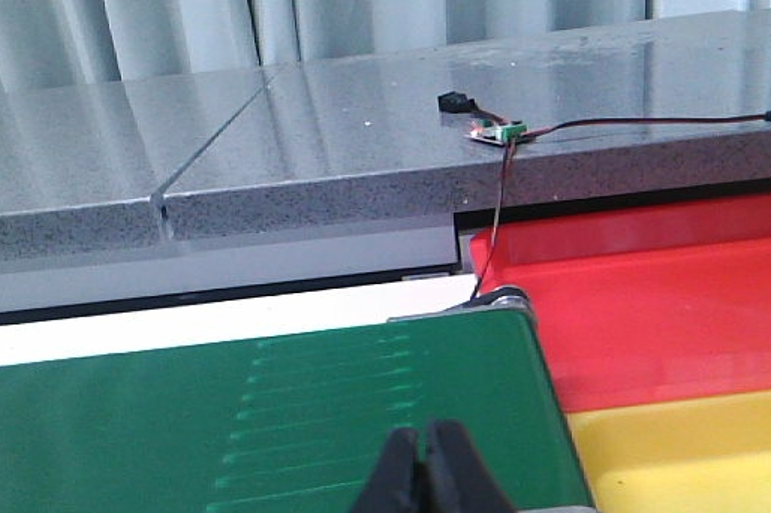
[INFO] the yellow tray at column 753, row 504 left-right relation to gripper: right
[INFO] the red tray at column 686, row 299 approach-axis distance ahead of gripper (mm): 388
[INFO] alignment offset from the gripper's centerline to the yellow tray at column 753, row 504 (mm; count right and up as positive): +150, -145
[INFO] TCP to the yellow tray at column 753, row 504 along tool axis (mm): 188
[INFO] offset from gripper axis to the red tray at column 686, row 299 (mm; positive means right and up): +184, -124
